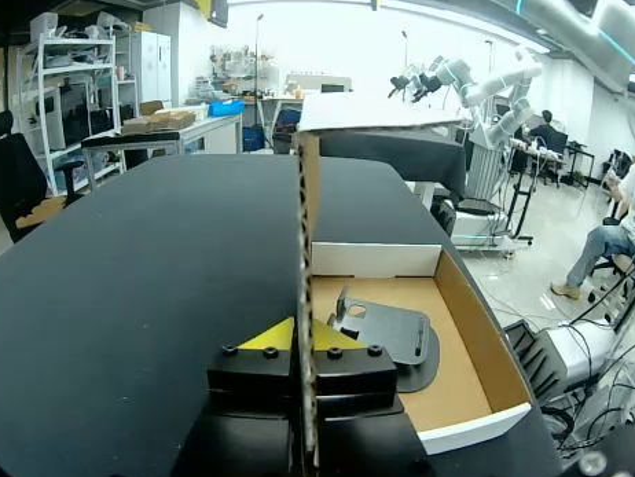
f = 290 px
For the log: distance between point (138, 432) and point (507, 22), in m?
5.383 m
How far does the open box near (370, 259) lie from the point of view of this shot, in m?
0.293 m
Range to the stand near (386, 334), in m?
0.211 m
